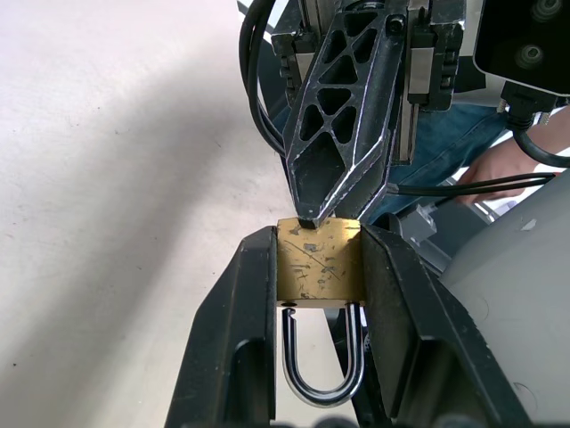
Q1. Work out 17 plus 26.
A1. 43

Q2. how much further is pixel column 39, row 368 than pixel column 331, row 281 from the cam
(in inches) Round it.
A2. 2 inches

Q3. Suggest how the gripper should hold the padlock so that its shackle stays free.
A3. Grip it by the body's sides.

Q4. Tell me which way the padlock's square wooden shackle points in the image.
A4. Downward, but it's U-shaped and metal.

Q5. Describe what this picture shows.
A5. A black robotic gripper holds a worn brass padlock with a silver shackle above a pale surface, with cables and part of a person in the background.

Q6. how far is pixel column 434, row 281 from the brass padlock at column 319, row 263 in real life
(in inches) Round it.
A6. 1 inch

